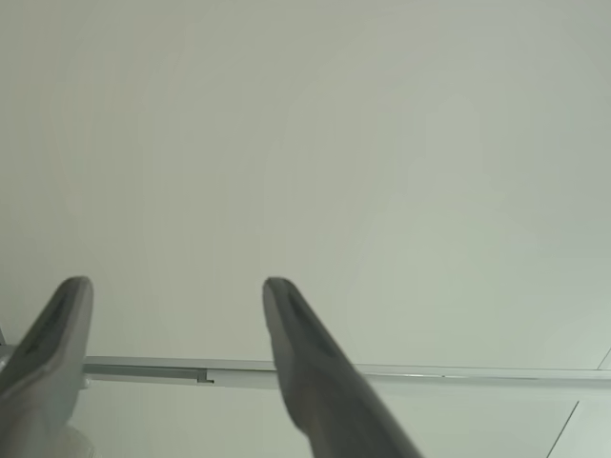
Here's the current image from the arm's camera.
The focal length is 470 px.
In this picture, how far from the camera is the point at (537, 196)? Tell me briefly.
I'd estimate 80.3 centimeters.
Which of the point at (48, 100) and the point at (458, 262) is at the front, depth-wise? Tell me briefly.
The point at (48, 100) is the nearer one.
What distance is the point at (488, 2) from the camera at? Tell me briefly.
Around 65.5 centimeters.
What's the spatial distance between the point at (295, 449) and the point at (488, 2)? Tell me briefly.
Straight line: 92.1 centimeters.
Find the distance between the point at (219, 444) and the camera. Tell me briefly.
Its depth is about 103.1 centimeters.
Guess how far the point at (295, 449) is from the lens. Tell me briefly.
It's 106.0 centimeters away.
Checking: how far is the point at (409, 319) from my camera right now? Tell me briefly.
90.2 centimeters or so.
